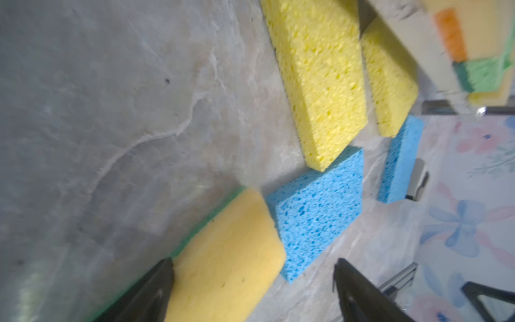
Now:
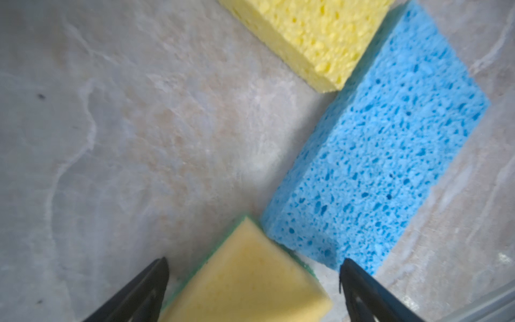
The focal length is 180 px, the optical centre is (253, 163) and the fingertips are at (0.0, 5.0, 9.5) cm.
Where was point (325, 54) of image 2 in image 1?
[323, 152]
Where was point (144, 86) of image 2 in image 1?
[233, 114]
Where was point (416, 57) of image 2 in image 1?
[352, 171]
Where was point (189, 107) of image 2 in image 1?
[249, 140]
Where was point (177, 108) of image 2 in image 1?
[243, 137]
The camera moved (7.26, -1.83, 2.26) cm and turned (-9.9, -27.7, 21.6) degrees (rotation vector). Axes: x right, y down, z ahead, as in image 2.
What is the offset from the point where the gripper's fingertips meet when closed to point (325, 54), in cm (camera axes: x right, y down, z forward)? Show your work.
In image 1: (323, 152)
Lens distortion: small
Corrected for the turn = (323, 152) rotated by (9.9, 27.7, -21.6) degrees = (442, 50)
Shift in x = 442 - 325 = 117 px
Pixels from centre = 442 - 253 = 189 px
Depth = (focal length * move right - pixels from centre * move ahead) / shift = (180 * 7.26 - 189 * 2.26) / 117 = (1306.8 - 427.14) / 117 = 879.66 / 117 = 7.5 cm
Right of the camera: about 3.0 cm
Down from the camera: about -4.3 cm
From the fingertips = (right, down, depth) - fingertips = (3.0, -4.3, 7.5) - (0.0, 5.0, 9.5) = (3.0, -9.3, -2.0) cm
If I closed now, would that point be between the fingertips? no
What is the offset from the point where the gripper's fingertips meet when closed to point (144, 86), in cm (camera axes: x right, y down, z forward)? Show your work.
In image 1: (233, 114)
Lens distortion: small
Corrected for the turn = (233, 114) rotated by (9.9, 27.7, -21.6) degrees = (297, 71)
Shift in x = 297 - 144 = 153 px
Pixels from centre = 297 - 253 = 44 px
Depth = (focal length * move right - pixels from centre * move ahead) / shift = (180 * 7.26 - 44 * 2.26) / 153 = (1306.8 - 99.44) / 153 = 1207.36 / 153 = 7.9 cm
Right of the camera: about -4.8 cm
Down from the camera: about -3.2 cm
From the fingertips = (right, down, depth) - fingertips = (-4.8, -3.2, 7.9) - (0.0, 5.0, 9.5) = (-4.8, -8.2, -1.6) cm
If I closed now, would that point be between the fingertips? no
